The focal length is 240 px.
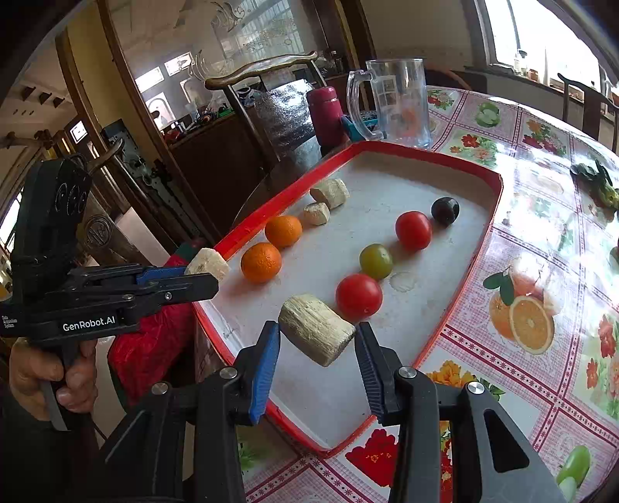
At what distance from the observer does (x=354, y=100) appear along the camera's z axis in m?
0.249

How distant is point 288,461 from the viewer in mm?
113

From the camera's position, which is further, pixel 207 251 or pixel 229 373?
pixel 207 251

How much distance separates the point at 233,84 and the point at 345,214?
0.598m

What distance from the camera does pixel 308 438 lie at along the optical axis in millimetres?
102

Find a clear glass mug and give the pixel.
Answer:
(400,103)

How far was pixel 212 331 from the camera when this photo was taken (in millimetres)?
165

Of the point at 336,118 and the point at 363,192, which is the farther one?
the point at 336,118

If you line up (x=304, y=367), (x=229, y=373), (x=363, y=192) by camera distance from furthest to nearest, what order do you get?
(x=363, y=192) → (x=304, y=367) → (x=229, y=373)

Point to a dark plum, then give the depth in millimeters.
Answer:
[445,211], 189 millimeters

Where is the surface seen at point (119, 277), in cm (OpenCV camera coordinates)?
(-16.0, 0.9, 14.6)

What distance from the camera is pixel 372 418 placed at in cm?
10.1

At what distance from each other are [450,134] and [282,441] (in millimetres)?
470

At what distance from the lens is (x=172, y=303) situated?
0.134m

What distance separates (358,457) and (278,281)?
15.8cm

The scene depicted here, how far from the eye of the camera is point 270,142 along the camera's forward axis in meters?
0.657

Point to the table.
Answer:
(542, 239)

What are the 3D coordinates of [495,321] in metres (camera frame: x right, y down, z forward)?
(0.131, 0.040, 0.132)

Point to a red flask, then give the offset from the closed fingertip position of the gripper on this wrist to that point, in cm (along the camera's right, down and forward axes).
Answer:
(325,115), offset (1.9, -34.5, 28.9)

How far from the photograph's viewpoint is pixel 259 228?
0.254m

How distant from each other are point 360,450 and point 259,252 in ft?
0.558
